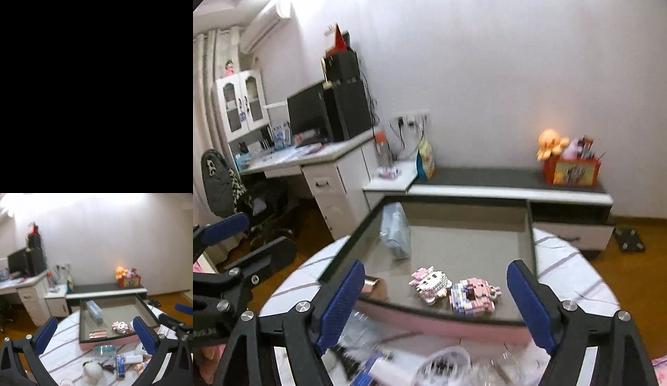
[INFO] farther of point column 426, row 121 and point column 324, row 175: point column 426, row 121
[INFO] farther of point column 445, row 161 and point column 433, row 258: point column 445, row 161
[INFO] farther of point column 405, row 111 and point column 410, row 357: point column 405, row 111
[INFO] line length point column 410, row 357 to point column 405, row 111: 1.4 meters
